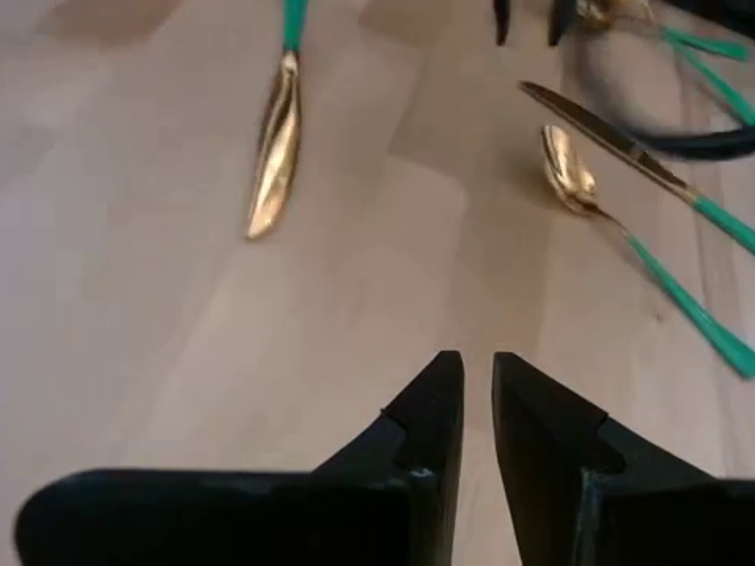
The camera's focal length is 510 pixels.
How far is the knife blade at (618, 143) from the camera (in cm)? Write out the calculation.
True size ~ 12.6 cm
Edges: (527, 82), (693, 193)
Size in the image = sqrt((693 - 527)**2 + (193 - 82)**2) = 200 px
Distance = focal length * true size / size in the image = 510 * 12.6 / 200 = 32.1 cm
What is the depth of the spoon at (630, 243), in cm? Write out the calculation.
True size ~ 16.3 cm
Edges: (543, 144), (748, 378)
Size in the image = sqrt((748 - 543)**2 + (378 - 144)**2) = 311 px
Distance = focal length * true size / size in the image = 510 * 16.3 / 311 = 26.7 cm
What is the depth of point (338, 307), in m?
0.215
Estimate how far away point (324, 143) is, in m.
0.260
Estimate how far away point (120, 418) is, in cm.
17.2
